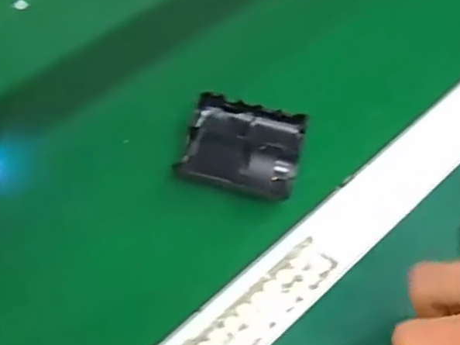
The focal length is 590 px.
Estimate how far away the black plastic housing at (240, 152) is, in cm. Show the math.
Edges: (188, 134), (300, 159)
Physical size ≈ 7.9 cm
Apparent size = √((300 - 188)² + (159 - 134)²) = 115 px
Depth = focal length · physical size / apparent size = 590 · 7.9 / 115 = 40.5 cm
